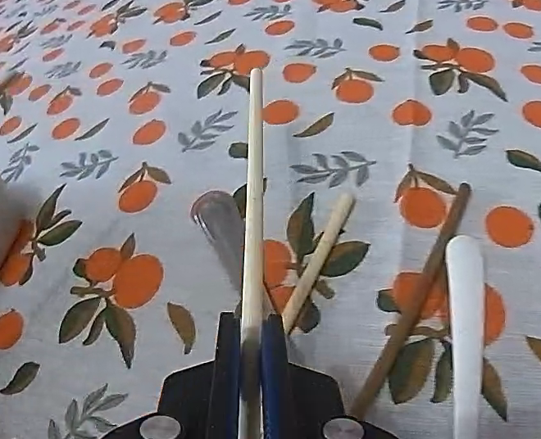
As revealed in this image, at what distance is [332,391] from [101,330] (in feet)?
0.435

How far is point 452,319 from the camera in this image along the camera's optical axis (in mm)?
167

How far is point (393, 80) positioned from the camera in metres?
0.265

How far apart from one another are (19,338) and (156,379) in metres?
0.075

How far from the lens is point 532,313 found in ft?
0.535

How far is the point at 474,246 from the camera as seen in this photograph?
0.185 metres

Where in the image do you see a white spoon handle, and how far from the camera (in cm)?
[464, 335], 16.2 cm

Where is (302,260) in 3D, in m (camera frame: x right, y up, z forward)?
(0.013, -0.016, 0.202)

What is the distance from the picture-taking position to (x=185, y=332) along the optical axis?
0.190m

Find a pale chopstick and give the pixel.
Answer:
[253, 179]

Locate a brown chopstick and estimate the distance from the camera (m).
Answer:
(417, 302), 0.176 m

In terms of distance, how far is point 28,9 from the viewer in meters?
0.512

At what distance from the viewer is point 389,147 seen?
0.232 m

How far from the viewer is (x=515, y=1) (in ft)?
0.994

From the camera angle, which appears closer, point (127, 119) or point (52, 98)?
point (127, 119)

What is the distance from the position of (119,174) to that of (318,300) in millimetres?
135

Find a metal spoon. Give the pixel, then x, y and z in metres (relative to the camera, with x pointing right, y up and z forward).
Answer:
(220, 228), at (-0.022, -0.004, 0.220)

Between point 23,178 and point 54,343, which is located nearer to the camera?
point 54,343

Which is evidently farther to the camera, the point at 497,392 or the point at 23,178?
the point at 23,178

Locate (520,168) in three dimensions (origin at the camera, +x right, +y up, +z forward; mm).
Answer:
(113, 22, 208)

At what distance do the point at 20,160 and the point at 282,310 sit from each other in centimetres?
21.0
